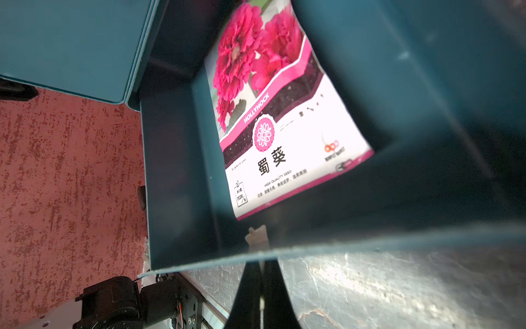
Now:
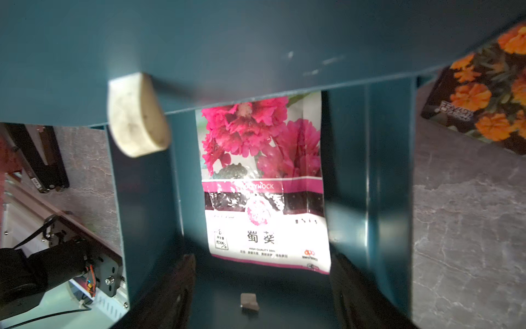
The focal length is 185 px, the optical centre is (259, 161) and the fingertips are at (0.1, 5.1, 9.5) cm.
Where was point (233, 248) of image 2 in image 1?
[251, 196]
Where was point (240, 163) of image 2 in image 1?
[240, 99]
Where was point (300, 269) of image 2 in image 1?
[329, 180]
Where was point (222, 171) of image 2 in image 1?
[230, 120]
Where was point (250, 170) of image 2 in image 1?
[248, 98]
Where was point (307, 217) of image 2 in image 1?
[312, 102]
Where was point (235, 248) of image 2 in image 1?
[253, 195]
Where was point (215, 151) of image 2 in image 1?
[224, 108]
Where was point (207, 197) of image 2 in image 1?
[225, 157]
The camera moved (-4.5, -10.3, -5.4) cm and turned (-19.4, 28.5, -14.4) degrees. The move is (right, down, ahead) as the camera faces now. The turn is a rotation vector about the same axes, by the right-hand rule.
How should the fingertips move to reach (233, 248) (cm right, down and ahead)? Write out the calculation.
Same point in image 1: (251, 196)
Lens distortion: small
With the camera's turn undone = (251, 196) rotated by (19.4, -28.5, 14.4) degrees = (146, 116)
Parallax in y = 116 - 248 = -132 px
Pixels from centre = 116 - 161 = -45 px
Depth = (focal length · move down - pixels from centre · move ahead) / parallax = (185 · (-10.3) - (-45) · (-5.4)) / (-132) = (-1905.5 - 243) / (-132) = -2148.5 / (-132) = 16.3 cm
Right of the camera ≈ -2.3 cm
Down from the camera ≈ 7.2 cm
From the fingertips = (right, down, depth) - fingertips = (-2.3, 7.2, 16.3) - (0.1, 5.1, 9.5) = (-2.4, 2.1, 6.8) cm
Between the fingers? no
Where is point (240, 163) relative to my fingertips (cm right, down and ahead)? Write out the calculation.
Same point in image 1: (240, 99)
Lens distortion: small
With the camera's turn undone = (240, 99) rotated by (19.4, -28.5, 14.4) degrees = (151, -27)
Parallax in y = -27 - 163 = -190 px
Pixels from centre = -27 - 161 = -188 px
Depth = (focal length · move down - pixels from centre · move ahead) / parallax = (185 · (-10.3) - (-188) · (-5.4)) / (-190) = (-1905.5 - 1015.2) / (-190) = -2920.7 / (-190) = 15.4 cm
Right of the camera = (x - centre x) · depth / focal length = (240 - 259) · 15.4 / 185 = -1.6 cm
Down from the camera = (y - centre y) · depth / focal length = (163 - 161) · 15.4 / 185 = 0.2 cm
From the fingertips = (right, down, depth) - fingertips = (-1.6, 0.2, 15.4) - (0.1, 5.1, 9.5) = (-1.7, -4.9, 5.9) cm
Between the fingers? no
